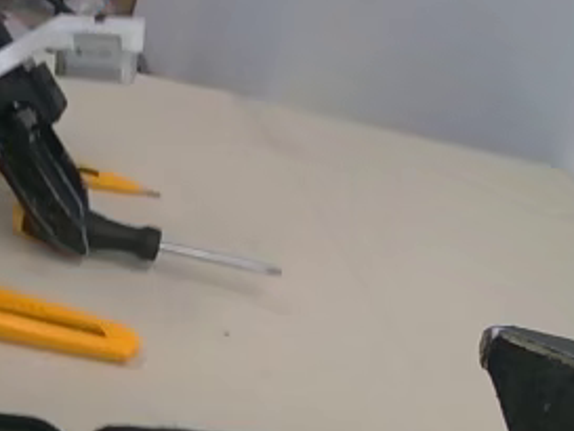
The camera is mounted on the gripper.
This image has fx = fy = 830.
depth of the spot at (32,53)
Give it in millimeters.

407

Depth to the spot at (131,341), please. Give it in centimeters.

39.2

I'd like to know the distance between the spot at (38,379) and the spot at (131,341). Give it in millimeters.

53

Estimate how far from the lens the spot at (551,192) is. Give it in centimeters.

87.4

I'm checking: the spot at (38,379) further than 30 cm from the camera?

yep

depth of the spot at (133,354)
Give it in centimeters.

38.8

